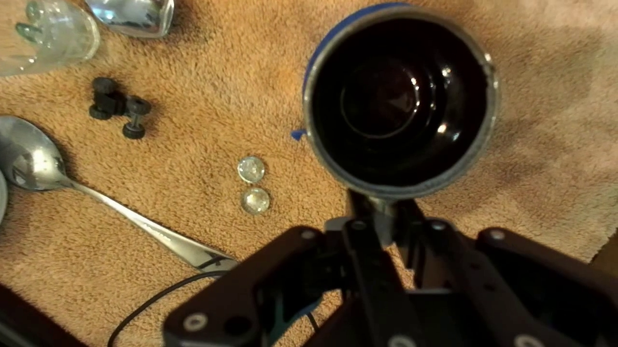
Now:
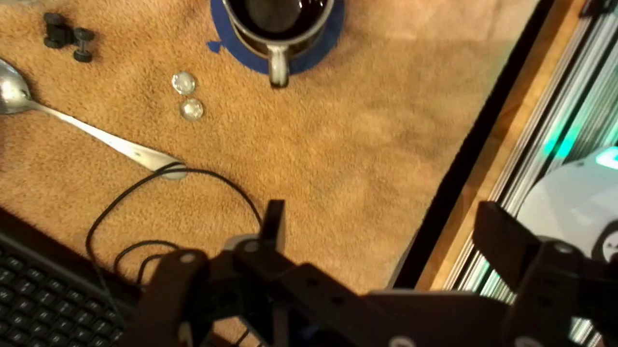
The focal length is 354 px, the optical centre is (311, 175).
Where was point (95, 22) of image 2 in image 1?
[155, 93]
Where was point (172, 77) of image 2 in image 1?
[238, 161]
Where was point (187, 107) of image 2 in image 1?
[250, 197]
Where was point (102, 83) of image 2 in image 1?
[151, 161]
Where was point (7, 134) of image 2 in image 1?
[33, 211]
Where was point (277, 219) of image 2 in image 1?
on the gripper
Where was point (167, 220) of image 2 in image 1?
hidden
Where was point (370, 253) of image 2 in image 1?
out of view
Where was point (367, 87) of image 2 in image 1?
[479, 191]
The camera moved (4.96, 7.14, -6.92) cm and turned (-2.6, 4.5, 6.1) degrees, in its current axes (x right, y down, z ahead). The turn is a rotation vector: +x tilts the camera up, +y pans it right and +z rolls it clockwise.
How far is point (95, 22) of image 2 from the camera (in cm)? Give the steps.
Same point in image 1: (155, 93)
Lens distortion: small
Without the rotation = (155, 93) rotated by (2.6, -4.5, -6.1) degrees = (109, 92)
Disparity in y = 92 − 22 = 70 px
Pixels from centre = 92 − 175 = -83 px
Depth = (focal length × move down − pixels from centre × move ahead) ÷ disparity = (354 × 7.14 − (-83) × (-6.92)) ÷ 70 = (2527.56 − 574.36) ÷ 70 = 1953.2 ÷ 70 = 27.9 cm
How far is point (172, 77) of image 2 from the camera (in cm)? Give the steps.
Same point in image 1: (238, 161)
Lens distortion: small
Without the rotation = (238, 161) rotated by (2.6, -4.5, -6.1) degrees = (206, 154)
Disparity in y = 154 − 77 = 77 px
Pixels from centre = 154 − 175 = -21 px
Depth = (focal length × move down − pixels from centre × move ahead) ÷ disparity = (354 × 7.14 − (-21) × (-6.92)) ÷ 77 = (2527.56 − 145.32) ÷ 77 = 2382.24 ÷ 77 = 30.9 cm
